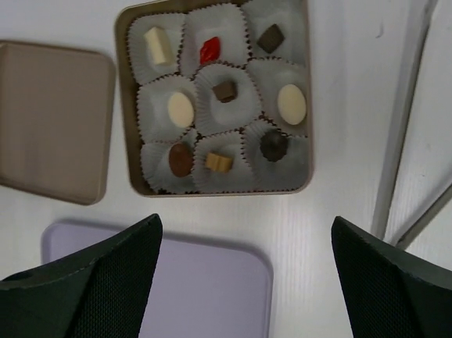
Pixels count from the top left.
Gust hitting the lid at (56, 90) on its centre-facing side: would it move left or right in the photo?
left
Which side, right or left, should the arm veer to avoid clipping the lid?
right
